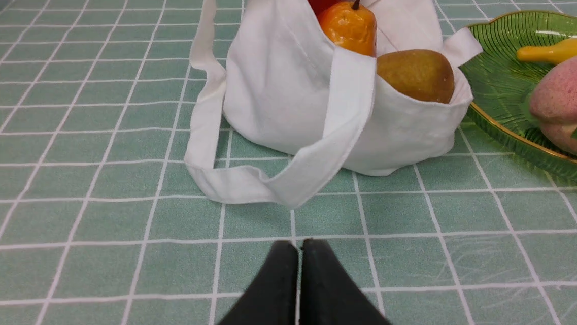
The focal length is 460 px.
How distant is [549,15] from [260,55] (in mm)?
306

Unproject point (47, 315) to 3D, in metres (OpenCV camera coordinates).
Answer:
(-0.134, 0.085, 0.257)

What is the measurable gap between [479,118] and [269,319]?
0.301 metres

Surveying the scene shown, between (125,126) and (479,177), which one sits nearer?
(479,177)

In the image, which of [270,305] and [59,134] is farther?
[59,134]

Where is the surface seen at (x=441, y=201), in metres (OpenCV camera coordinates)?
(0.106, 0.027, 0.319)

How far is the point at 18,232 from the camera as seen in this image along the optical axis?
0.983 feet

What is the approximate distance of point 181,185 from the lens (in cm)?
33.0

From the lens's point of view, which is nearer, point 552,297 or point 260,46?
point 552,297

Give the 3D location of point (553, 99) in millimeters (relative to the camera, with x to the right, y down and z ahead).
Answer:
(186, -44, 321)

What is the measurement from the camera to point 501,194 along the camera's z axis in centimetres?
32.3

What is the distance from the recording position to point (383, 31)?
41.2cm

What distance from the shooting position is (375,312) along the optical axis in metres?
0.082

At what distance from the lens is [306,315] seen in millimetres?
102

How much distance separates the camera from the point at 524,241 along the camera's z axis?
29.3 centimetres

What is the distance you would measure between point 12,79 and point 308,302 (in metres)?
0.437

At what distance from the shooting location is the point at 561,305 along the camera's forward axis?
0.855 feet

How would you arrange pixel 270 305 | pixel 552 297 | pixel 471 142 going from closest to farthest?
pixel 270 305 < pixel 552 297 < pixel 471 142

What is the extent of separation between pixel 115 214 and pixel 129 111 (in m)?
0.117

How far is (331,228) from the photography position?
30.1 cm

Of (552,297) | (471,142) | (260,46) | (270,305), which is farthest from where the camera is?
(471,142)

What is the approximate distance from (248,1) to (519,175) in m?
0.243

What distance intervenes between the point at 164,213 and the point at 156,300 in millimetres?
66
